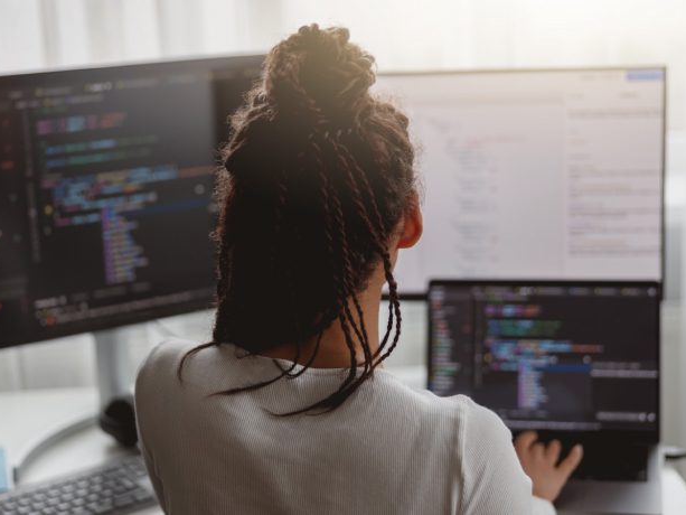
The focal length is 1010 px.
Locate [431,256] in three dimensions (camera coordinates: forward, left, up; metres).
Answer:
(1.57, -0.14, 0.00)

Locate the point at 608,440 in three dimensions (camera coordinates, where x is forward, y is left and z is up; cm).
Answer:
(134, -35, -24)

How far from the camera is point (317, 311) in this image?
87 cm

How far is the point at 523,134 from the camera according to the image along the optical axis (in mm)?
1506

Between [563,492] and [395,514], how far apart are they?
491 mm

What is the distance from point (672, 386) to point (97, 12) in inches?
49.2

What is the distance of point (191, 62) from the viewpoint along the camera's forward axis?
144 cm

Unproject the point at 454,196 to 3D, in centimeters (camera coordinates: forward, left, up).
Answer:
(154, -17, 9)

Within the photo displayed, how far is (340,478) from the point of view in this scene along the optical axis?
818 mm

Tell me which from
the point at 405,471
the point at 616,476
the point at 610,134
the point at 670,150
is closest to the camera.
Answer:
the point at 405,471

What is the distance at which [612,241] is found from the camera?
5.04 feet

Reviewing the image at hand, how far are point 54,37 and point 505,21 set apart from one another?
0.79 m

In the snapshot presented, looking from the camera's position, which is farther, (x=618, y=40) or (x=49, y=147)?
(x=618, y=40)

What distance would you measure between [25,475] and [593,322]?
79 cm

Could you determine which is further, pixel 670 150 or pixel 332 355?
pixel 670 150

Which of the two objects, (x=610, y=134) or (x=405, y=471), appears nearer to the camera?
(x=405, y=471)

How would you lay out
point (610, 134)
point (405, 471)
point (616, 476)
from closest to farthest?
point (405, 471) → point (616, 476) → point (610, 134)

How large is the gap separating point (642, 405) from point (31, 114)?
896 mm

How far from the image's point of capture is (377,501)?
819mm

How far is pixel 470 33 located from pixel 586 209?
0.41 metres

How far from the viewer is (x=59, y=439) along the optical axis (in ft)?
4.78

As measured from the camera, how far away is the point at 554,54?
5.73 feet

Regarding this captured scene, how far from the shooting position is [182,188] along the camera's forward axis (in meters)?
1.45
